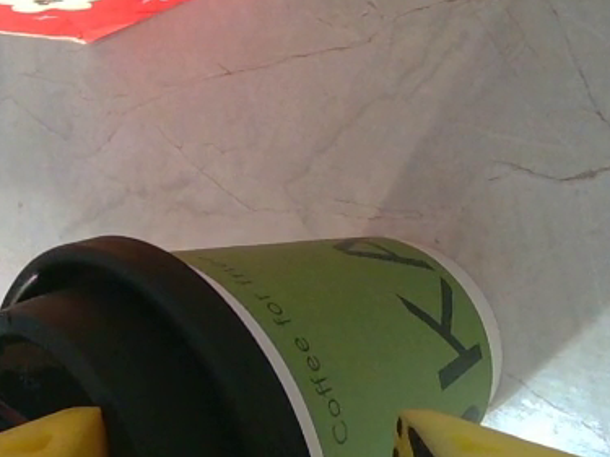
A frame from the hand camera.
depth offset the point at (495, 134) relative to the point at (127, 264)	7.2 cm
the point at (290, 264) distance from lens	13.3 cm
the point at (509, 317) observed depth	18.1 cm
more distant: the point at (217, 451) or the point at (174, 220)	the point at (174, 220)
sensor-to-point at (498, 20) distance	17.1 cm
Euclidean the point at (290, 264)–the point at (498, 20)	9.1 cm
